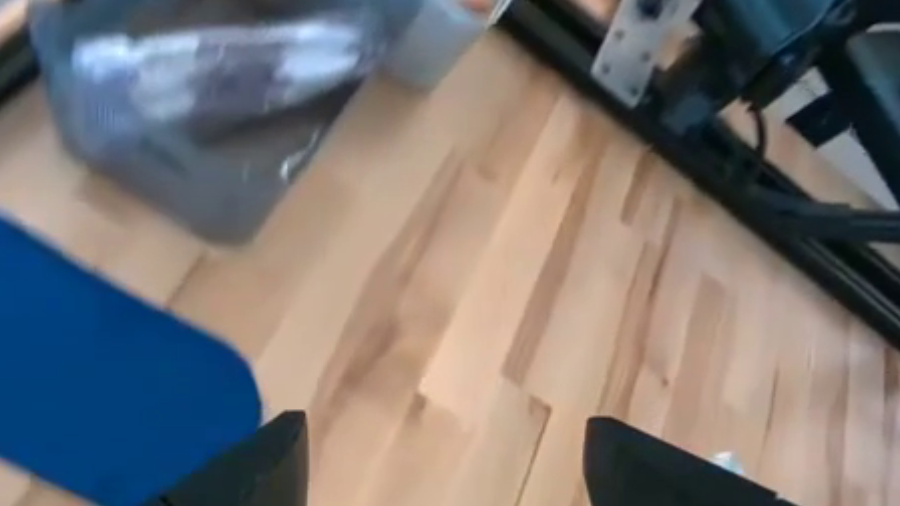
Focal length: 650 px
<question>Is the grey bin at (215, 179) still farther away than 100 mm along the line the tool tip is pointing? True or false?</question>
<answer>true</answer>
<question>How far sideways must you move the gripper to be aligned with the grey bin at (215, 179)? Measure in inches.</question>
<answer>left 3.6</answer>
